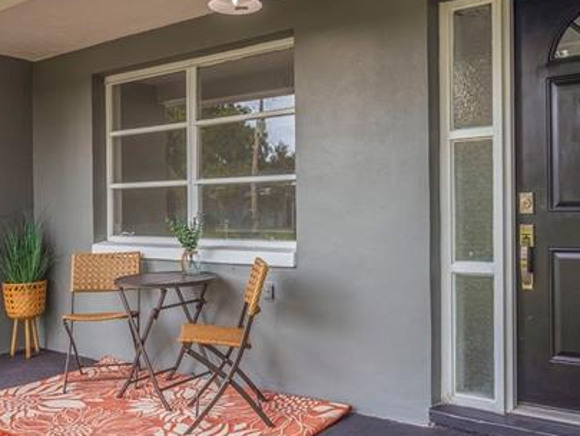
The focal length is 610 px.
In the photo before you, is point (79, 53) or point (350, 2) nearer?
point (350, 2)

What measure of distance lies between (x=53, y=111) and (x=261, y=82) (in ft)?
6.72

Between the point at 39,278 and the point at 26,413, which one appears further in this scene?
the point at 39,278

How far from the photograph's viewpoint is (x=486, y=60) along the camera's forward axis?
322 cm

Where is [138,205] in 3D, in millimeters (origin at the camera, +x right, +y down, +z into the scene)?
(-1192, -97, 4802)

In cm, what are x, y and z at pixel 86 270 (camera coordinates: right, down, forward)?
(-142, 36, 426)

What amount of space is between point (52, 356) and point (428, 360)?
3.18m

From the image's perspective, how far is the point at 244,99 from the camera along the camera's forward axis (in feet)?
13.7

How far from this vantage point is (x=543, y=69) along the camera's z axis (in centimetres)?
305

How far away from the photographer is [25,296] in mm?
4795

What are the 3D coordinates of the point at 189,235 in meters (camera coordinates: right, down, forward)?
(-0.67, 0.12, 4.08)

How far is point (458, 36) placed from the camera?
330cm

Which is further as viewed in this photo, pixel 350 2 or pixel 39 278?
pixel 39 278

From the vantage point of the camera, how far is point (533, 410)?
311 cm

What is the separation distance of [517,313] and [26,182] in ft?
13.2

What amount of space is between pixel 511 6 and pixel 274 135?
5.23ft

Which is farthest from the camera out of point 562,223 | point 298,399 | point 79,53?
point 79,53

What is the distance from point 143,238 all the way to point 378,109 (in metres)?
2.22

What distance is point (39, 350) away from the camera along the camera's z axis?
508 centimetres

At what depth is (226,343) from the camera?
327 cm

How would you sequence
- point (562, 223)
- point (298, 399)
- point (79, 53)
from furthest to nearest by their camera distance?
point (79, 53) → point (298, 399) → point (562, 223)

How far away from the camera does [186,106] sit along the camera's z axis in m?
4.45

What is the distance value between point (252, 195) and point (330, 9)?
4.21 feet
